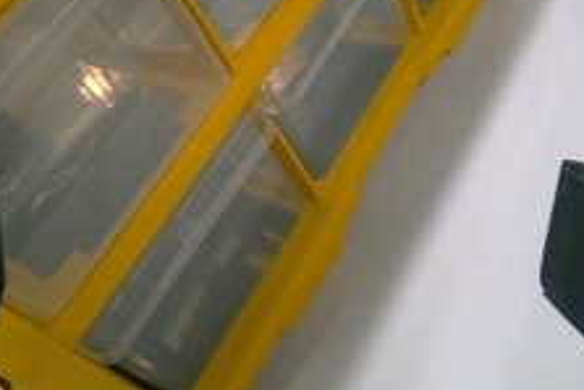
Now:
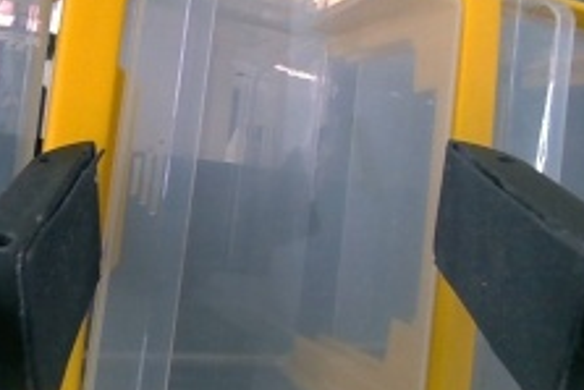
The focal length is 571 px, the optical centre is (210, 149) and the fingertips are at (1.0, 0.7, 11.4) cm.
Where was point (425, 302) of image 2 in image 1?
[107, 239]
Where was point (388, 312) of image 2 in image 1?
[73, 243]
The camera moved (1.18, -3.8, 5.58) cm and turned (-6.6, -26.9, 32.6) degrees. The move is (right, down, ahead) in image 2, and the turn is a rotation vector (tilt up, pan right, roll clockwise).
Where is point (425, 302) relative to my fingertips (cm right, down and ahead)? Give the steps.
Same point in image 1: (107, 239)
Lens distortion: small
Corrected for the turn = (107, 239) rotated by (6.6, 26.9, -32.6) degrees = (415, 142)
Parallax in y = 142 − 302 = -160 px
Pixels from centre = 142 − 149 = -7 px
Depth = (focal length × move down − pixels from centre × move ahead) / parallax = (571 × (-3.8) − (-7) × 5.58) / (-160) = (-2169.8 − (-39.06)) / (-160) = -2130.74 / (-160) = 13.3 cm
Right of the camera = (x − centre x) × depth / focal length = (425 − 210) × 13.3 / 571 = 5.0 cm
Down from the camera = (y − centre y) × depth / focal length = (302 − 149) × 13.3 / 571 = 3.6 cm
From the fingertips = (right, down, depth) − fingertips = (5.0, 3.6, 13.3) − (1.0, 0.7, 11.4) = (4.0, 2.9, 1.9) cm
Is that point where the fingertips would close? no
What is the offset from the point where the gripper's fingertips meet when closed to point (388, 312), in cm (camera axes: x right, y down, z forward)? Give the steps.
Same point in image 1: (73, 243)
Lens distortion: small
Corrected for the turn = (73, 243) rotated by (6.6, 26.9, -32.6) degrees = (387, 163)
Parallax in y = 163 − 312 = -149 px
Pixels from centre = 163 − 149 = 14 px
Depth = (focal length × move down − pixels from centre × move ahead) / parallax = (571 × (-3.8) − 14 × 5.58) / (-149) = (-2169.8 − 78.12) / (-149) = -2247.92 / (-149) = 15.1 cm
Right of the camera = (x − centre x) × depth / focal length = (388 − 210) × 15.1 / 571 = 4.7 cm
Down from the camera = (y − centre y) × depth / focal length = (312 − 149) × 15.1 / 571 = 4.3 cm
From the fingertips = (right, down, depth) − fingertips = (4.7, 4.3, 15.1) − (1.0, 0.7, 11.4) = (3.7, 3.6, 3.7) cm
Is that point where the fingertips would close? no
